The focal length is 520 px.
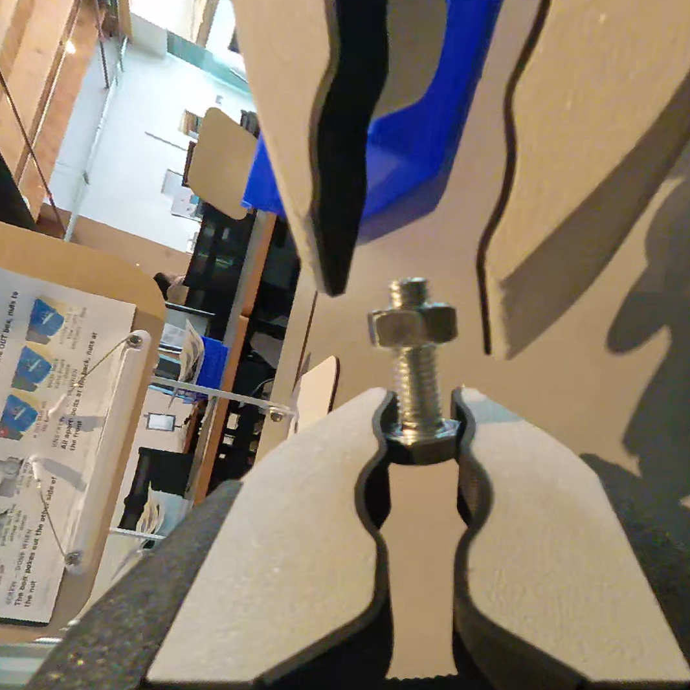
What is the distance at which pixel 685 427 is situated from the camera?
114 millimetres

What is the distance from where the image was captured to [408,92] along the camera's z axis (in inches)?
5.36

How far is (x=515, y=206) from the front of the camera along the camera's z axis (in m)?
0.080

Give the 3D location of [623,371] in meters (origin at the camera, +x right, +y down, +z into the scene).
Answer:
(0.081, 0.008, 0.140)

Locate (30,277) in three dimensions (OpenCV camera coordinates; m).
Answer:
(-0.260, -0.046, 0.512)

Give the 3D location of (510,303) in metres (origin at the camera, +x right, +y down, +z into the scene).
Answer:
(0.029, -0.006, 0.088)

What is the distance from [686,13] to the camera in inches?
2.50

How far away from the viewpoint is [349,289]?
1.613ft

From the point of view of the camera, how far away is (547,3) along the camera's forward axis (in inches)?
2.87

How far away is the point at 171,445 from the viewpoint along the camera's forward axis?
136.18 inches

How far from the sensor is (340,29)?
0.306 ft

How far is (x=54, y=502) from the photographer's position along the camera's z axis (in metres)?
0.468
